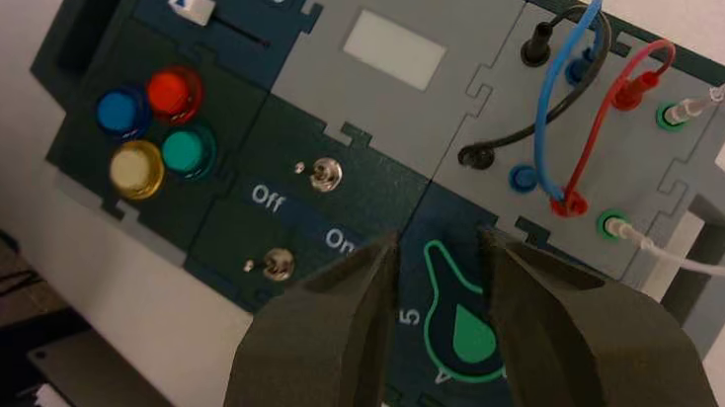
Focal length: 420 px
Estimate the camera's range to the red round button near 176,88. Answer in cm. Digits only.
22.4
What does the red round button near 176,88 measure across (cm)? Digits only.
2.8
